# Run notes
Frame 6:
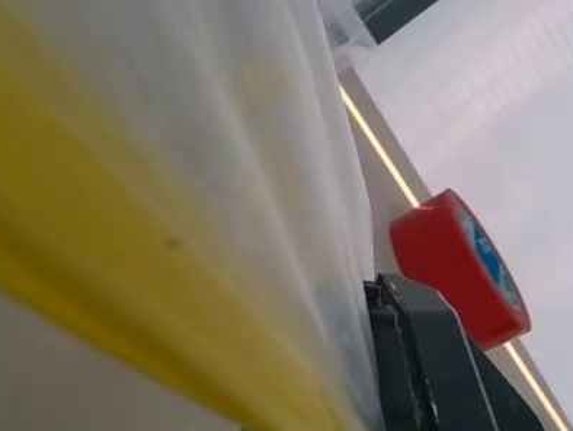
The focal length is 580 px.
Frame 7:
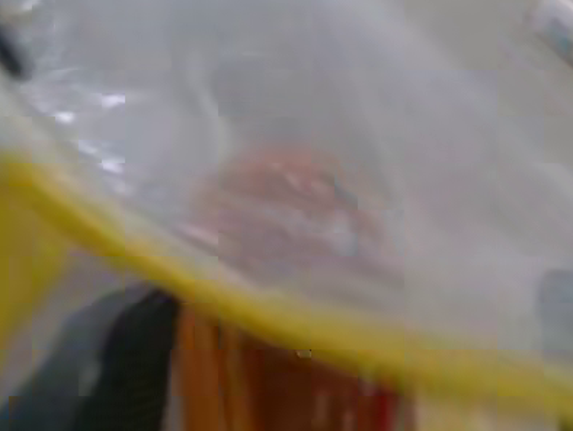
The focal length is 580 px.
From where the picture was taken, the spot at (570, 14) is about 39 cm away.
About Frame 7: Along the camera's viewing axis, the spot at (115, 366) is 7 cm out.
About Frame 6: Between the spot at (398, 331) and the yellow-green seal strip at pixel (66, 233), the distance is 4 cm.
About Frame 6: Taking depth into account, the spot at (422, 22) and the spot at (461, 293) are 53 cm apart.
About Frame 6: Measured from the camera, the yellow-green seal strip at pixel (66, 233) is 8 cm away.
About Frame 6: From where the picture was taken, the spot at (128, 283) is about 7 cm away.
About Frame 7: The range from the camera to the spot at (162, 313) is 9 cm.
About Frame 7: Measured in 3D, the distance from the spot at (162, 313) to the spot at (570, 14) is 40 cm.
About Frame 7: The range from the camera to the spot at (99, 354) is 7 cm.
